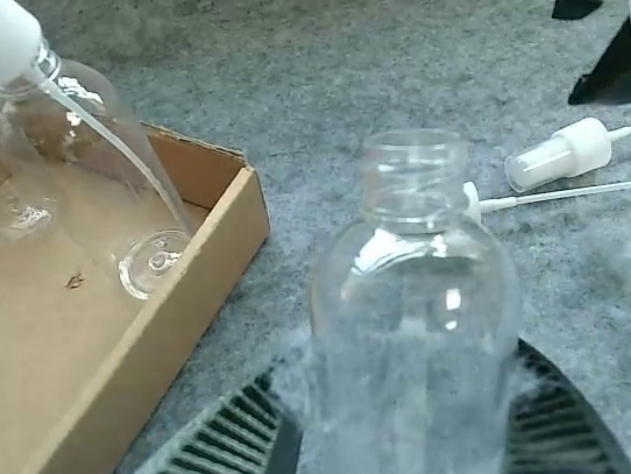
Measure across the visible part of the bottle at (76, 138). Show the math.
Actual span ≈ 4.2 cm
Opposite edges: (14, 174), (128, 110)
Span in the image = sqrt((128 - 14)^2 + (174 - 110)^2) = 131 px
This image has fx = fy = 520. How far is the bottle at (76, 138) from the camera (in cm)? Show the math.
Depth = focal length * actual span / span in the image = 520 * 4.2 / 131 = 16.7 cm
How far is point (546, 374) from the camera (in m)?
0.110
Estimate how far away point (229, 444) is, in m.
0.098
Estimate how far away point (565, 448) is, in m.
0.091
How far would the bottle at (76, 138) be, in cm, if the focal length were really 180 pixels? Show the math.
Depth = focal length * actual span / span in the image = 180 * 4.2 / 131 = 5.8 cm
